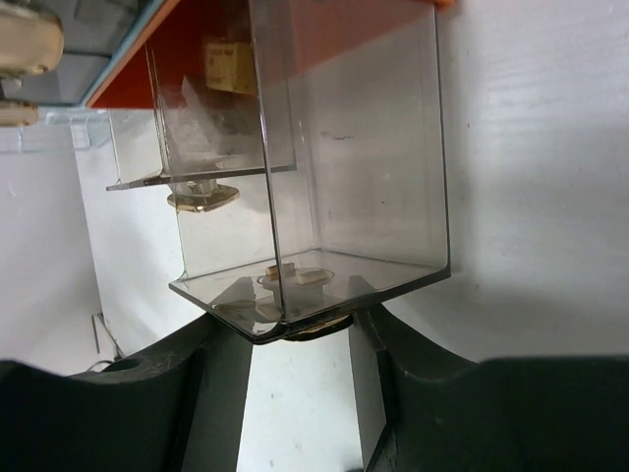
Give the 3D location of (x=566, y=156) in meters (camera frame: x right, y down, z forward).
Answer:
(0.064, -0.021, 0.099)

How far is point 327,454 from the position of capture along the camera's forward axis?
21.3 centimetres

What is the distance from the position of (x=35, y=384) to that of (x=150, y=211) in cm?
36.6

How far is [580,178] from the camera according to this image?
0.319 feet

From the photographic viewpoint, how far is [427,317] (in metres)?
0.143

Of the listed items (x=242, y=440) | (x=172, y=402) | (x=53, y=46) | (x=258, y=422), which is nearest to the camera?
(x=172, y=402)

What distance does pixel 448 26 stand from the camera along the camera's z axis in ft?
0.380

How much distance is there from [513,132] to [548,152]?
11 mm

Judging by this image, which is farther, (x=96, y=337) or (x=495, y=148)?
(x=96, y=337)

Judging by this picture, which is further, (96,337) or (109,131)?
(96,337)

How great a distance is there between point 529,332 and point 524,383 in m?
0.096

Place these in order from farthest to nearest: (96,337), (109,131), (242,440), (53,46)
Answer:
(96,337) > (109,131) > (242,440) > (53,46)

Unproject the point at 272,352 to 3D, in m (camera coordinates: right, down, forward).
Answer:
(-0.027, 0.070, 0.239)

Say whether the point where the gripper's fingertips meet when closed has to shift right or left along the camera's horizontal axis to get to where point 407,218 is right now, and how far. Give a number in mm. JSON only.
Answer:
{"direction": "right", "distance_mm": 37}

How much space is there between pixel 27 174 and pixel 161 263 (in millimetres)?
607

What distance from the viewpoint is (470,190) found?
12.0 cm

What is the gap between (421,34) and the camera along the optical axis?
0.391 ft

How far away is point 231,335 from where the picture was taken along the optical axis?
0.336ft

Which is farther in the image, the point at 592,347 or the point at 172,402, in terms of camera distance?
the point at 592,347

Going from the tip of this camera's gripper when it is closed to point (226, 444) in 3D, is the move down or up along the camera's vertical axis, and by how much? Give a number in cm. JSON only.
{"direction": "down", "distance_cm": 3.0}

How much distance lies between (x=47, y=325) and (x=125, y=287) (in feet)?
1.506

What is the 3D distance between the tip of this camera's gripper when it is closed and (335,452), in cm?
11.2

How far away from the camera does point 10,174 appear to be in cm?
75.7

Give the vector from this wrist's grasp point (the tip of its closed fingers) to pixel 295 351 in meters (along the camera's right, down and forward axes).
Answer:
(-0.007, 0.044, 0.069)

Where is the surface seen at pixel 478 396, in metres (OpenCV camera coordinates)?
(0.015, 0.014, 0.035)

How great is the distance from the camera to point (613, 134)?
90 mm

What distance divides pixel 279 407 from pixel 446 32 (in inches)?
8.75
